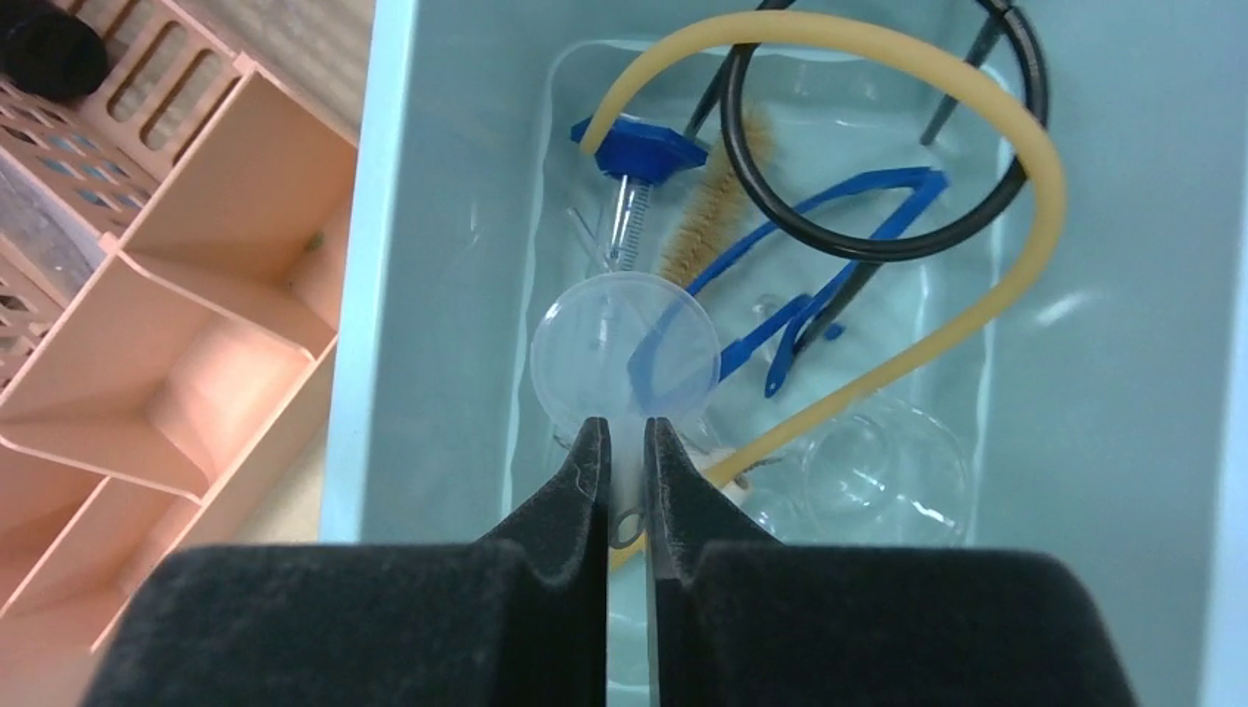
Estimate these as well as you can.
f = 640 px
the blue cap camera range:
25.3 cm
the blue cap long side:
4.3 cm
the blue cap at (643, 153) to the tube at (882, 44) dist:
12.0 cm
